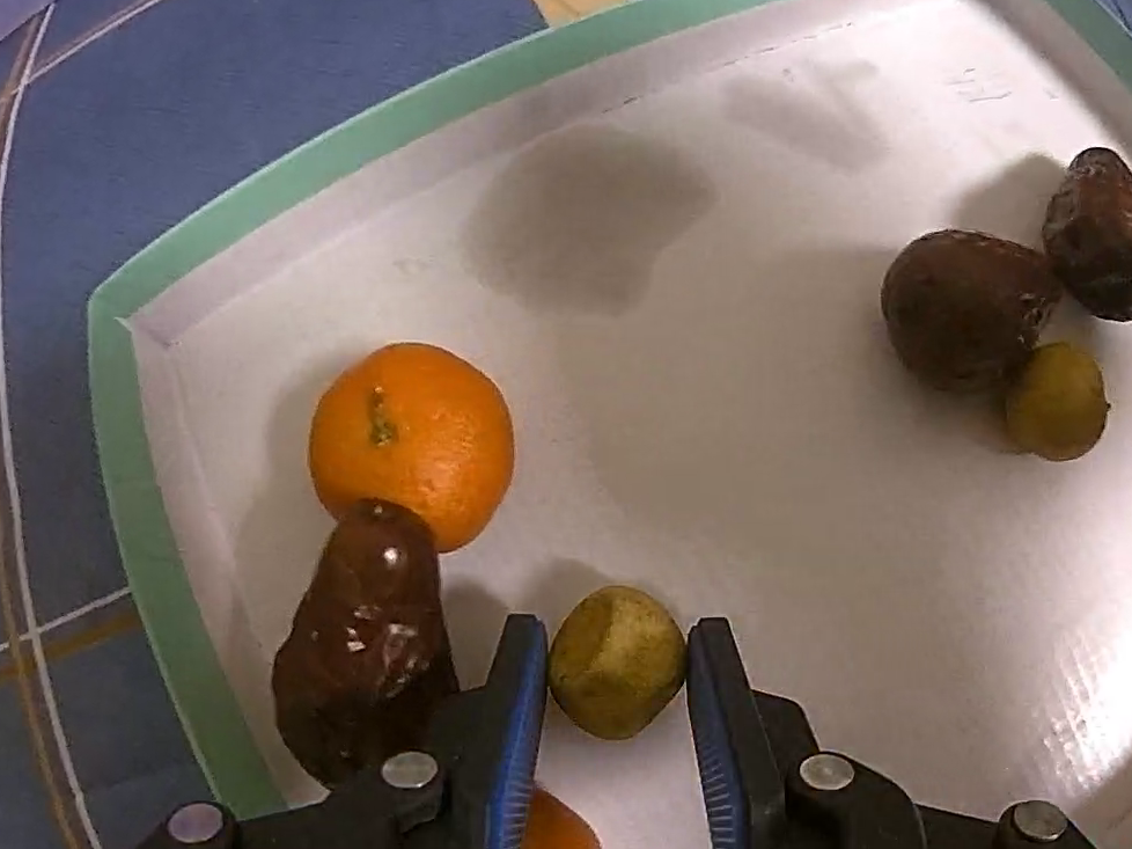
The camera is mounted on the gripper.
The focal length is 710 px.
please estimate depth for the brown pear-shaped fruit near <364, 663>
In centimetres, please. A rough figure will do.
10 centimetres

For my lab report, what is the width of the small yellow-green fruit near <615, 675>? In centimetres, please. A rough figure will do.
2 centimetres

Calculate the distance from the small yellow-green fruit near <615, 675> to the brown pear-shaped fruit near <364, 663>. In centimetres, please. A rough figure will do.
4 centimetres

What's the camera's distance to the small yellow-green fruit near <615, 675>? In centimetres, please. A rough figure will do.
11 centimetres

